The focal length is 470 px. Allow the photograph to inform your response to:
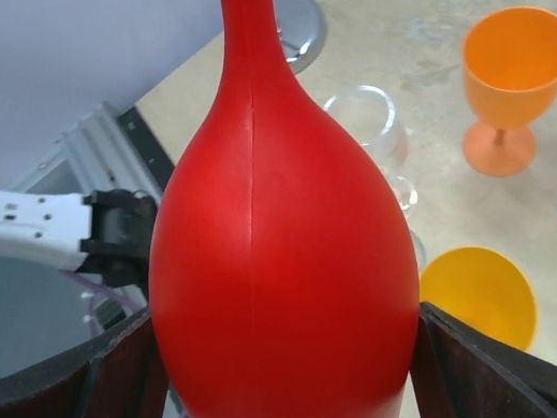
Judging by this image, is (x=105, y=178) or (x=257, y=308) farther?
(x=105, y=178)

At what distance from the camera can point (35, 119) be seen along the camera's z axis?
2.228ft

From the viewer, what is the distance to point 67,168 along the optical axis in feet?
2.326

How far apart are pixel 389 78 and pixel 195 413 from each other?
54.0 centimetres

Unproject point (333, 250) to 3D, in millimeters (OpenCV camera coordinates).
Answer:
(11, 8, 93)

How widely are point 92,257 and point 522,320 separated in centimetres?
36.8

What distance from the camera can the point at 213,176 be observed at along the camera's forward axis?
0.308ft

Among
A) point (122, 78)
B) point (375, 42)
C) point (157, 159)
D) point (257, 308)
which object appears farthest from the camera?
point (122, 78)

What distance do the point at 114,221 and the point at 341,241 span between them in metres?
0.405

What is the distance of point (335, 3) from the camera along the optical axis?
0.654 metres

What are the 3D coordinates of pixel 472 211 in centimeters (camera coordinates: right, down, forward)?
(20.8, 0.2, 48.9)

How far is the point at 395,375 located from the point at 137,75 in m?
0.697

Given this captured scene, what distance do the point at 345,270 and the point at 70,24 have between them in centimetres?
63.9

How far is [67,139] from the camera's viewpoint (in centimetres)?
72.3

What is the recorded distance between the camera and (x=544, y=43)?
0.375 metres

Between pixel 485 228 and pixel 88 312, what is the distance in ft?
1.594

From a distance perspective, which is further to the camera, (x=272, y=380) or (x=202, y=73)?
(x=202, y=73)

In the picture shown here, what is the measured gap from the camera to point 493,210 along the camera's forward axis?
1.582 ft

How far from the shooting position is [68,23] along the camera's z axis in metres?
0.610

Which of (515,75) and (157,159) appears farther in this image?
(157,159)

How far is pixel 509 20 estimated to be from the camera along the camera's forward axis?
1.250 ft

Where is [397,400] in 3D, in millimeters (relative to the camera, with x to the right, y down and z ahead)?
(31, 49, 117)

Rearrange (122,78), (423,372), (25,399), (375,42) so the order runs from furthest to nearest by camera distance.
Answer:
(122,78) > (375,42) > (423,372) > (25,399)
